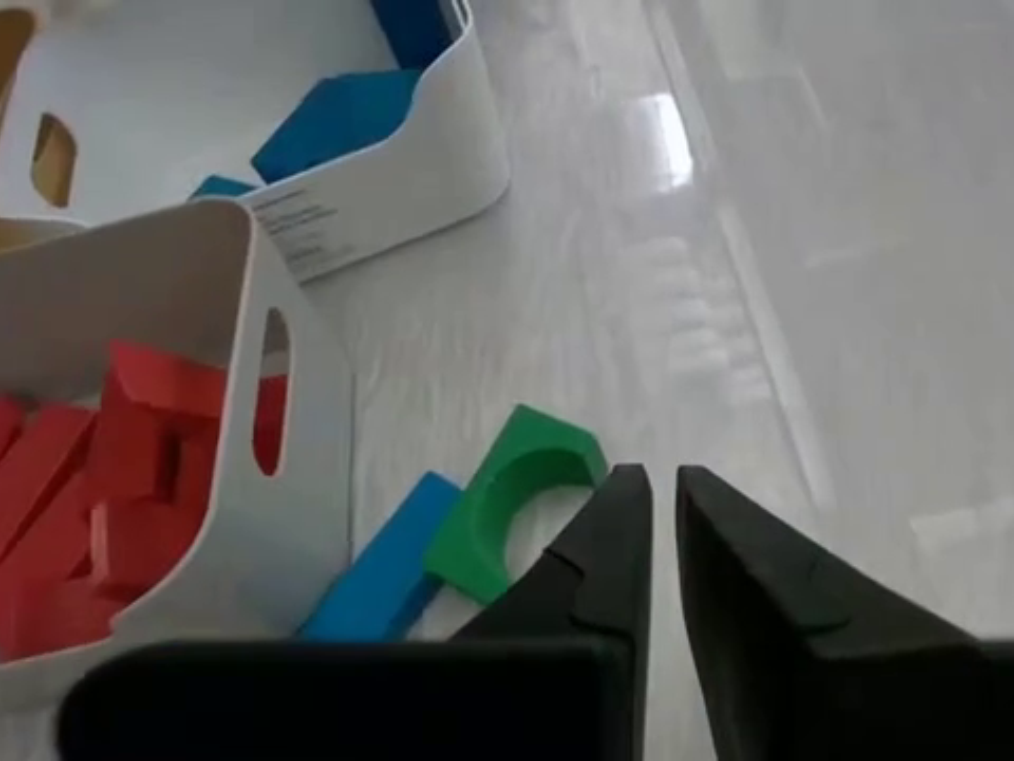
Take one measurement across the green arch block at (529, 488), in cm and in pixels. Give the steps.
Physical size ~ 5.9 cm
Opposite edges: (466, 592), (569, 425)
Size in the image = sqrt((569 - 466)**2 + (592 - 425)**2) = 196 px
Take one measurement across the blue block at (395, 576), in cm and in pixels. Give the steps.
Physical size ~ 2.7 cm
Opposite edges: (364, 550), (427, 602)
Size in the image = sqrt((427 - 364)**2 + (602 - 550)**2) = 82 px
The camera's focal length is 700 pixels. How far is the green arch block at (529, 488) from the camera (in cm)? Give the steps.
Distance = focal length * physical size / size in the image = 700 * 5.9 / 196 = 21.1 cm
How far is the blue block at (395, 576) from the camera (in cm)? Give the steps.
Distance = focal length * physical size / size in the image = 700 * 2.7 / 82 = 23.0 cm
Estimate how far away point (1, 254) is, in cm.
24.4
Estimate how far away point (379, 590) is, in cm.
22.1
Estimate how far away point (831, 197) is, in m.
0.288
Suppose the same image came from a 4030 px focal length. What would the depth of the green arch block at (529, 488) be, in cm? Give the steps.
Distance = focal length * physical size / size in the image = 4030 * 5.9 / 196 = 121.3 cm
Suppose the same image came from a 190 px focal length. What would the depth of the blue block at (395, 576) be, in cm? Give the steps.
Distance = focal length * physical size / size in the image = 190 * 2.7 / 82 = 6.3 cm
